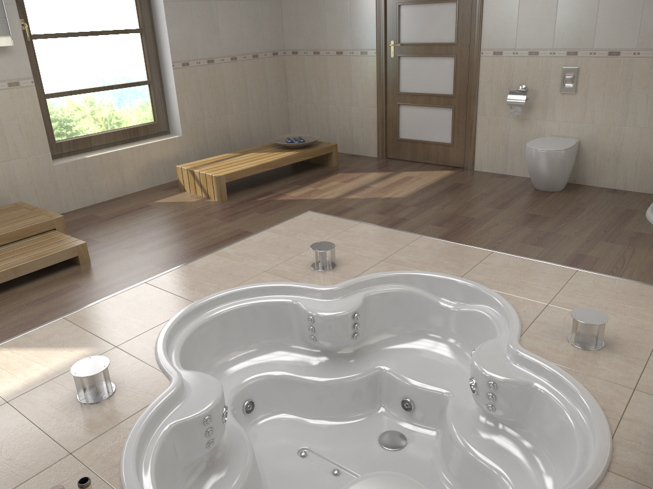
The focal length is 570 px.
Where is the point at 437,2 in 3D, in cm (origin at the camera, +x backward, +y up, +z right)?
(-497, 213, 97)

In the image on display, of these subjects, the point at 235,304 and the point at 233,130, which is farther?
the point at 233,130

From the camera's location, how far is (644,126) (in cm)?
427

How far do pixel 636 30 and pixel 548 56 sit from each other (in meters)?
0.64

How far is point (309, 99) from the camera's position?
20.3 ft

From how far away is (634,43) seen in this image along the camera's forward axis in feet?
13.6

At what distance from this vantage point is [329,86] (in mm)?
5982

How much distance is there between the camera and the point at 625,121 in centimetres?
434

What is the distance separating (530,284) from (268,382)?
152 centimetres

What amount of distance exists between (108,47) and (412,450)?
4068 mm

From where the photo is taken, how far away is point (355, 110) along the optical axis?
587 centimetres

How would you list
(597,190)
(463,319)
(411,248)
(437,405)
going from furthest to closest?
(597,190) → (411,248) → (463,319) → (437,405)

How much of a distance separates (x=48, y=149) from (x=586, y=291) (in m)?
3.94

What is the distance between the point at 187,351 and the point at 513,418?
1565mm

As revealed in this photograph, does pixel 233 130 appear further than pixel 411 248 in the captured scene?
Yes

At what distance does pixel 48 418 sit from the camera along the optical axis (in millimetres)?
2195

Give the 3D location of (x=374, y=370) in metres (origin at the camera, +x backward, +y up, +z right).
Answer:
(-3.08, -0.69, 0.26)

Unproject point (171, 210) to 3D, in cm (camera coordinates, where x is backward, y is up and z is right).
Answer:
(-455, 27, -124)

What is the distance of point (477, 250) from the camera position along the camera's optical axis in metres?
3.52

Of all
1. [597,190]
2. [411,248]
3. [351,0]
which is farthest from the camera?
[351,0]

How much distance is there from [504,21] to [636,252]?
7.58 feet

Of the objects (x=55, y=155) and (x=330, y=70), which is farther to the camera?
(x=330, y=70)

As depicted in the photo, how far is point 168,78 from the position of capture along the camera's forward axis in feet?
17.1
